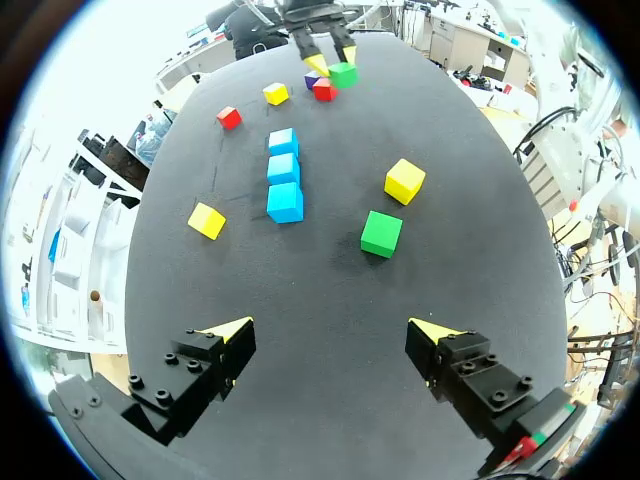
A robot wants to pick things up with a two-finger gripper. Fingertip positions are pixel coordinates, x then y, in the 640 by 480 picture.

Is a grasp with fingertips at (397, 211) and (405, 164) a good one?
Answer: Yes

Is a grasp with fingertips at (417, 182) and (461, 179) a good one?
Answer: No

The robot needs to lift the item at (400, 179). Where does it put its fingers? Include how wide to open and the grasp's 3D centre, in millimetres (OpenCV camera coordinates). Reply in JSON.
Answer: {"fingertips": [[383, 173], [423, 201]], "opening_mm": 53, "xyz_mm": [79, -62, 211]}

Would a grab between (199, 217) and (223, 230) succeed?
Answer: Yes

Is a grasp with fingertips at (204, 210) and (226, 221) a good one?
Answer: Yes

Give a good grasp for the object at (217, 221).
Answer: [[202, 238], [217, 208]]

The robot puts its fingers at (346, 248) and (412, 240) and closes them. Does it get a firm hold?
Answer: Yes

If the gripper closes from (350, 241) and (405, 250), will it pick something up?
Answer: Yes

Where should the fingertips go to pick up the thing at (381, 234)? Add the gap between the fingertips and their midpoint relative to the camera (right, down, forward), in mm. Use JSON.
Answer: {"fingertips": [[354, 231], [405, 246]], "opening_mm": 52, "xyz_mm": [48, -5, 197]}

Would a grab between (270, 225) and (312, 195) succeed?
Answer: Yes

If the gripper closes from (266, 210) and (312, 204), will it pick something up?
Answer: Yes

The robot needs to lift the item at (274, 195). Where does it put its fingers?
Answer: [[262, 192], [322, 220]]

